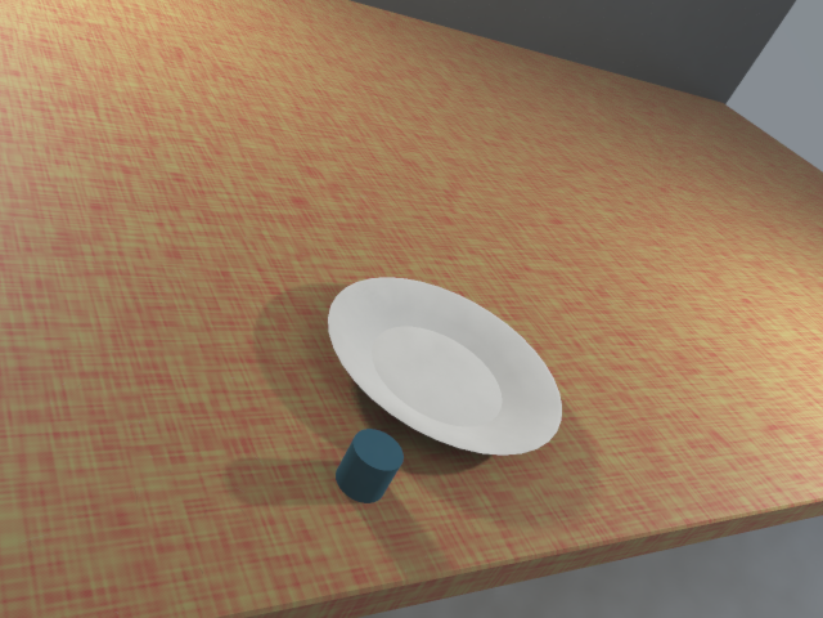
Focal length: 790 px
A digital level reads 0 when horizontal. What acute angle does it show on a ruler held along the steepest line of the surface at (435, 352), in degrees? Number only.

0

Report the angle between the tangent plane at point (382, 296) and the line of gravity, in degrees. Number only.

64

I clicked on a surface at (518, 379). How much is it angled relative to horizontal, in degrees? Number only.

25

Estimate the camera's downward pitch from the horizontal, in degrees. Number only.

31

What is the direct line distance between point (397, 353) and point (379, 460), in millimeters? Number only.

150

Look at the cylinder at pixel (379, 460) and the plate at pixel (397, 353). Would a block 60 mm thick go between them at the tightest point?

no

